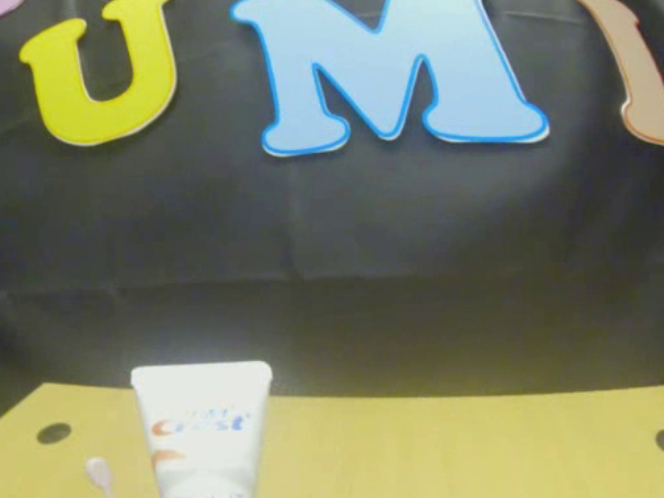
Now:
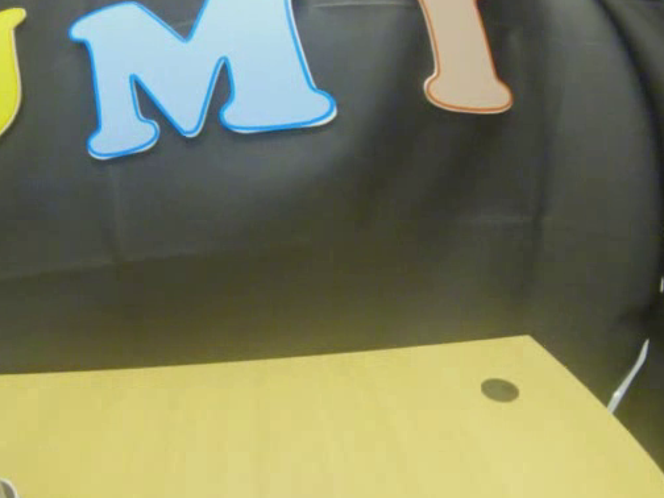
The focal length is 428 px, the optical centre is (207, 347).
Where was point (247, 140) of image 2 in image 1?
[452, 150]
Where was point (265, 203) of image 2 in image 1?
[469, 222]
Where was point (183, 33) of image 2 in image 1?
[370, 24]
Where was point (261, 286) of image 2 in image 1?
[456, 316]
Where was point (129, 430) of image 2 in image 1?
[306, 474]
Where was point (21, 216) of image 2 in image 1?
[180, 215]
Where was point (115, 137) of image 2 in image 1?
[296, 133]
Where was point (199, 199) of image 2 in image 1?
[396, 211]
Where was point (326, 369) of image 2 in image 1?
[512, 414]
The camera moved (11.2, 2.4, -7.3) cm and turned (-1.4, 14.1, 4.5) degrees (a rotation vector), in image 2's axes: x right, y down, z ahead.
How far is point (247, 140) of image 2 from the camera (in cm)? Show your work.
Match in image 1: (452, 150)
Lens distortion: too large to triangulate
Estimated depth ≈ 52.7 cm
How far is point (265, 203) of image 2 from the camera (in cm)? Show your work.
Match in image 1: (469, 222)
Lens distortion: too large to triangulate
Estimated depth ≈ 56.7 cm
